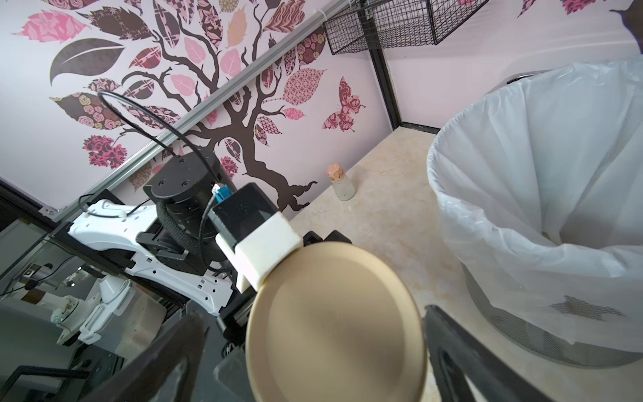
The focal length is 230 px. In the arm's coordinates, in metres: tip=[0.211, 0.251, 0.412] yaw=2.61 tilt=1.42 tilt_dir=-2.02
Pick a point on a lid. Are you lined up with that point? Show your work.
Lid: pixel (336, 338)
Going straight down, the gripper lands at: (322, 330)
Error right in the picture ~ 0.005 m
Error up in the picture ~ -0.003 m
Picture right, in the arm's axes = (cos(yaw), sin(yaw)) = (cos(2.61), sin(2.61)) = (-0.862, 0.507)
Picture up, in the arm's axes = (-sin(yaw), cos(yaw)) = (-0.507, -0.862)
Move = error right * picture right + error up * picture up = 0.005 * (-0.862, 0.507) + (-0.003) * (-0.507, -0.862) = (-0.003, 0.005) m
New position = tip + move = (0.211, 0.251) + (-0.003, 0.005) = (0.208, 0.256) m
Distance to move = sqrt((-0.003)**2 + 0.005**2) = 0.006 m
Lined up (within 0.02 m)? 0.006 < 0.02, so yes
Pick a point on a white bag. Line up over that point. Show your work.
White bag: pixel (534, 162)
Going straight down, the gripper lands at: (322, 330)
Error right in the picture ~ 0.263 m
Error up in the picture ~ 0.253 m
Picture right, in the arm's axes = (cos(yaw), sin(yaw)) = (cos(2.61), sin(2.61)) = (-0.862, 0.507)
Picture up, in the arm's axes = (-sin(yaw), cos(yaw)) = (-0.507, -0.862)
Move = error right * picture right + error up * picture up = 0.263 * (-0.862, 0.507) + 0.253 * (-0.507, -0.862) = (-0.355, -0.085) m
New position = tip + move = (0.211, 0.251) + (-0.355, -0.085) = (-0.144, 0.166) m
Distance to move = sqrt((-0.355)**2 + (-0.085)**2) = 0.365 m
Lined up before the move (within 0.02 m)? 0.365 >= 0.02, so no
